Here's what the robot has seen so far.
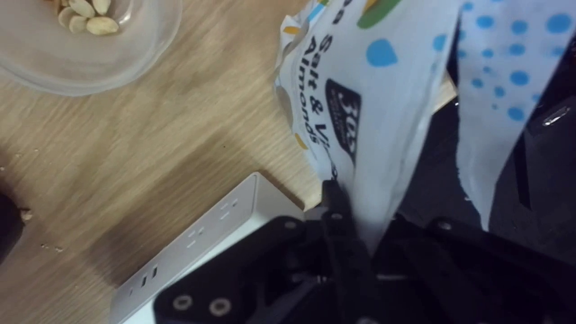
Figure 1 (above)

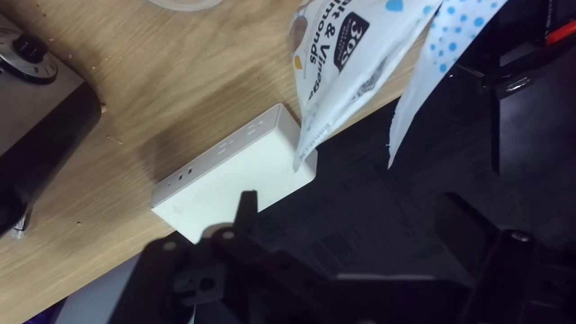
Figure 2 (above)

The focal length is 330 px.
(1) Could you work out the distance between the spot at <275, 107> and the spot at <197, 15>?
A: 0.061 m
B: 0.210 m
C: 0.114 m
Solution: C
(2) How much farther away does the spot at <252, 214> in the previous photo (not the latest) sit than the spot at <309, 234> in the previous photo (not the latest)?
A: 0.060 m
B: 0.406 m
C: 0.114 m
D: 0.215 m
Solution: C
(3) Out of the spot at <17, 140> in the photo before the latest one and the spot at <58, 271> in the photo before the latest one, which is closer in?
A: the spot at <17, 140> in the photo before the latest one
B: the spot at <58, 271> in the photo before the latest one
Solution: A
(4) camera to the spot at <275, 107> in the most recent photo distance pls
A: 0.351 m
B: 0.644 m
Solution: A
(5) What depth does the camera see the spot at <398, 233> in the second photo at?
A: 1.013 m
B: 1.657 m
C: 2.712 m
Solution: B
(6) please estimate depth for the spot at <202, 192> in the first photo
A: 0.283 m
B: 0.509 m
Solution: A
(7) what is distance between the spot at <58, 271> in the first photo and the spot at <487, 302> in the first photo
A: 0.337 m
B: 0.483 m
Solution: A
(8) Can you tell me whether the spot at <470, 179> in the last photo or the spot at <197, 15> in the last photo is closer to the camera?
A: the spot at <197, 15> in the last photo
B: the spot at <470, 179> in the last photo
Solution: A
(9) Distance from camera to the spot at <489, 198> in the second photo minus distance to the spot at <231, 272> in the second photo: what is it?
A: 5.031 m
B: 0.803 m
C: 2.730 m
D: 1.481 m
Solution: D
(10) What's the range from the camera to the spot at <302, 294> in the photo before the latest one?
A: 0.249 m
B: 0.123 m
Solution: B
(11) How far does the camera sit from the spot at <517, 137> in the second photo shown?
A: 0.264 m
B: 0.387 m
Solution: B
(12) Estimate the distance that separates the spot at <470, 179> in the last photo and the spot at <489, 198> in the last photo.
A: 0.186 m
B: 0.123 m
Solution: A
